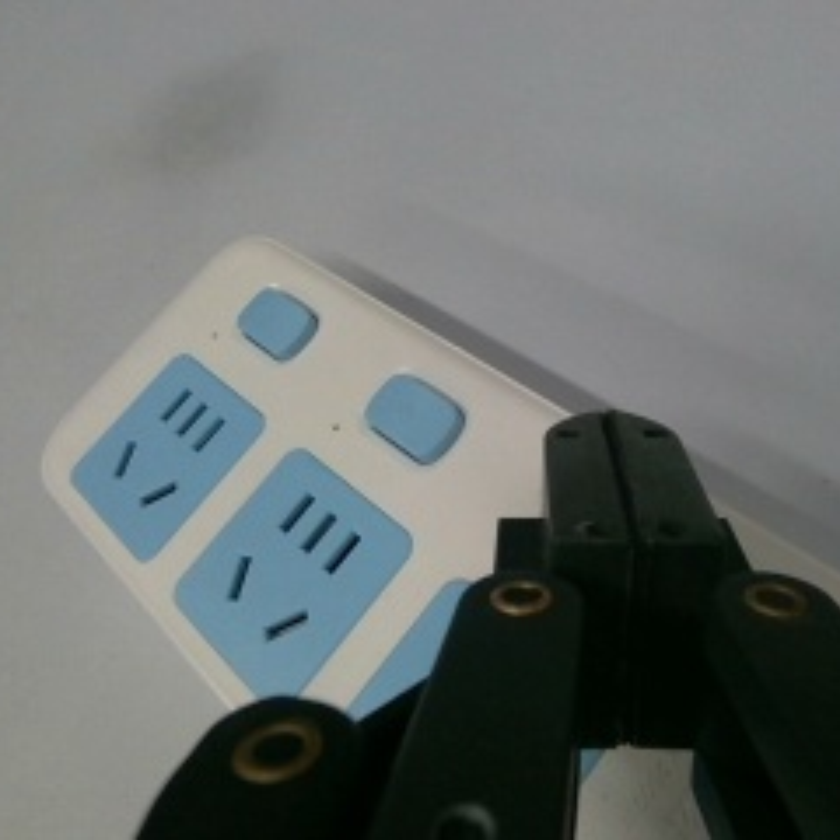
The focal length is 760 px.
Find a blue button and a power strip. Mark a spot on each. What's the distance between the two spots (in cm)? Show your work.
Blue button: at (418, 418), depth ≈ 13.0 cm
Power strip: at (295, 460), depth ≈ 13.5 cm
Gap across the image ≈ 2.4 cm
Depth gap = 13.5 - 13.0 = 0.5 cm
Distance = √(gap across the image² + depth gap²) = √(2.4² + 0.5²) = 2.5 cm
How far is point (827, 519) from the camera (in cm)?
13.2
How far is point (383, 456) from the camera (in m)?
0.130
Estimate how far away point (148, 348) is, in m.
0.162
